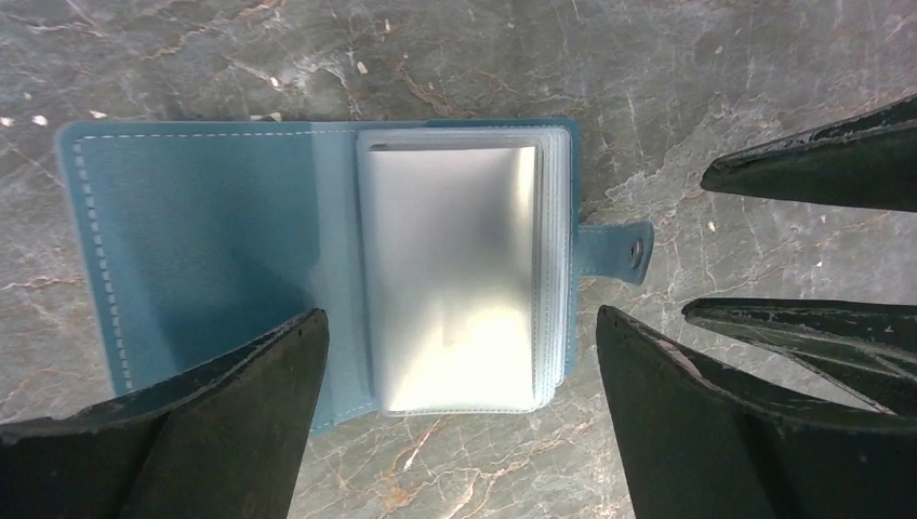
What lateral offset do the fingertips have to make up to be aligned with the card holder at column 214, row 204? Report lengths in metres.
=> 0.07 m left
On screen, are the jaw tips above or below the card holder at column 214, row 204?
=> below
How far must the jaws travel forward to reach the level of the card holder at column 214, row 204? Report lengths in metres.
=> 0.02 m
